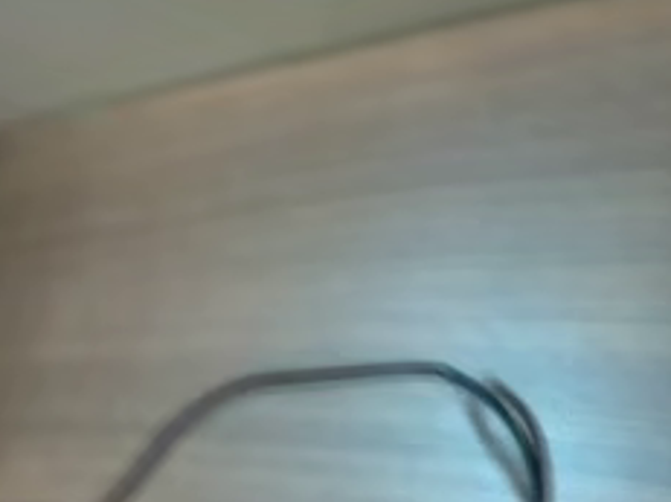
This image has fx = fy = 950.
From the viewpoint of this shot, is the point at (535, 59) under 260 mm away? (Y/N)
N
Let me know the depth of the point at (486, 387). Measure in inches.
16.7 in
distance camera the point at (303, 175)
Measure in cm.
56.9 cm
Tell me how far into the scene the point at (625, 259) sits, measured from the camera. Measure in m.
0.393 m
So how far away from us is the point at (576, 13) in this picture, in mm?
456 mm
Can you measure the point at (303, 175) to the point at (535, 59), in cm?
16.5 cm
